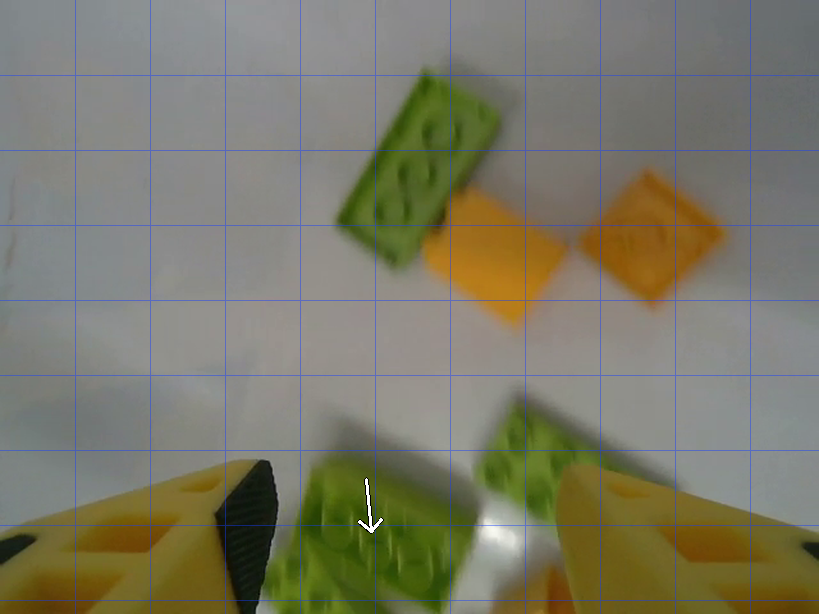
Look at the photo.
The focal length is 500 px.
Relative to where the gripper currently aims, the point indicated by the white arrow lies 1.5 cm left and 8.2 cm down.
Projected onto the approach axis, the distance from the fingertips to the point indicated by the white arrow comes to 5.6 cm.
